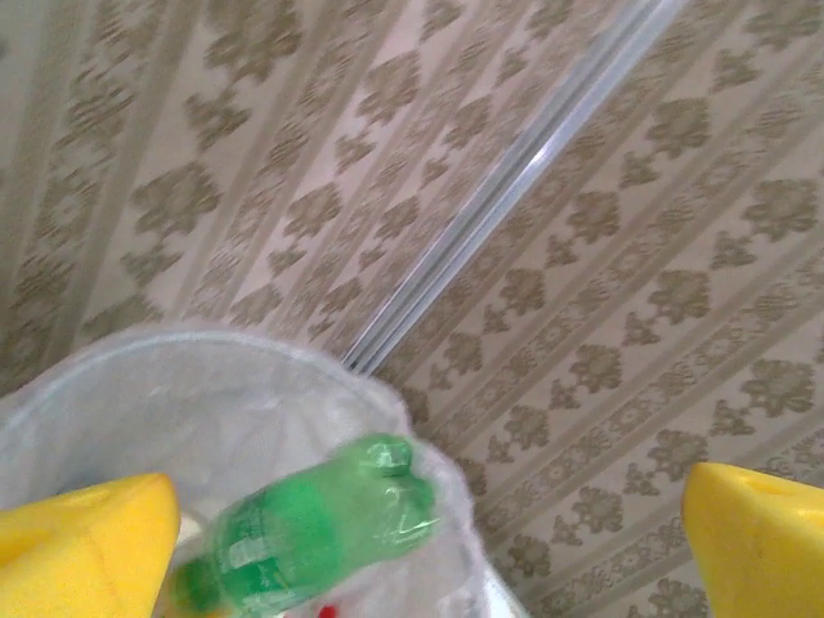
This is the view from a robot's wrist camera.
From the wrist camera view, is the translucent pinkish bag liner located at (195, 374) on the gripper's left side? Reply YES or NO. YES
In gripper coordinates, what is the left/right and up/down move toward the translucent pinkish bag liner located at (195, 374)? 14.2 cm to the left, 10.2 cm down
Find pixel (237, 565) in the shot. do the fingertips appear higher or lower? higher
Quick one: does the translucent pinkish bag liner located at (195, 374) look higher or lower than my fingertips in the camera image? higher
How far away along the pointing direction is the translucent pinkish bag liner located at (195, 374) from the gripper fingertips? about 19.6 cm
